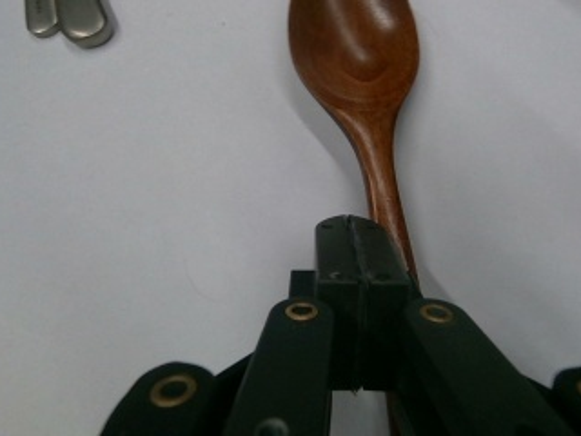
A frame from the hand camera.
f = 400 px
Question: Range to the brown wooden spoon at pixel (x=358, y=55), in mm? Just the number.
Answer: 104

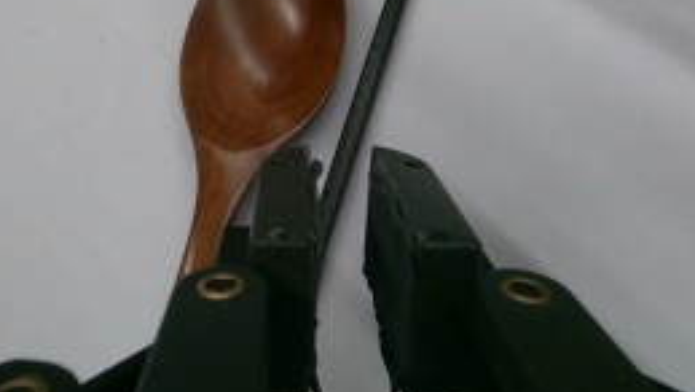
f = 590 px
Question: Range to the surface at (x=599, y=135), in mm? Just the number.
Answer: 144

